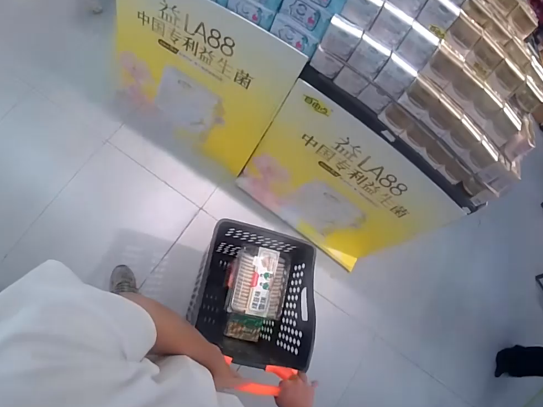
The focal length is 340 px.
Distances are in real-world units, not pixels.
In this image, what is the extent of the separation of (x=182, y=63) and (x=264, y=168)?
2.006 feet

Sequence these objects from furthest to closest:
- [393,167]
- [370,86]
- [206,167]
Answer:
[206,167] → [393,167] → [370,86]

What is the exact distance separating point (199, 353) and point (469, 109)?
944mm

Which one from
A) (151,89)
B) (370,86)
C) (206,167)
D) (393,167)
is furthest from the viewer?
(206,167)

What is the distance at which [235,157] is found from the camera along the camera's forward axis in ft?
5.290

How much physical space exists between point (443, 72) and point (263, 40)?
55.9cm

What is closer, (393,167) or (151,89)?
(393,167)

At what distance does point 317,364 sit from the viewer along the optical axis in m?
1.885

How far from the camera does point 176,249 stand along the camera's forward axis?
59.83 inches

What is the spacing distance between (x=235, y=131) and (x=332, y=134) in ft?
1.520

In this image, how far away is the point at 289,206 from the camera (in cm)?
176.8

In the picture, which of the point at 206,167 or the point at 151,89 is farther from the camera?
the point at 206,167

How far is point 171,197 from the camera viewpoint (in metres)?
1.605

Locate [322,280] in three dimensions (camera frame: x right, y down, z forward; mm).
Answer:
(286, 402, 1791)

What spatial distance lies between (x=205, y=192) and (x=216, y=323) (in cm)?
63.2

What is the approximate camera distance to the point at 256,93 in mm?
1206

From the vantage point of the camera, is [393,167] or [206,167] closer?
[393,167]

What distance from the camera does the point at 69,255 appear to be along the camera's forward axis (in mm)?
1351

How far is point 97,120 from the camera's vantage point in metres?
1.581

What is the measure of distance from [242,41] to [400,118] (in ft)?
1.844

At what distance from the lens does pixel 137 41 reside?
4.162 feet

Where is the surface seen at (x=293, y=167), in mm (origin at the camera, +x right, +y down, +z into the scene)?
(100, -151, 1487)

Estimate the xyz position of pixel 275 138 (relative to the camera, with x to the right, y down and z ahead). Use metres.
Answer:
(0.021, -0.257, 1.371)
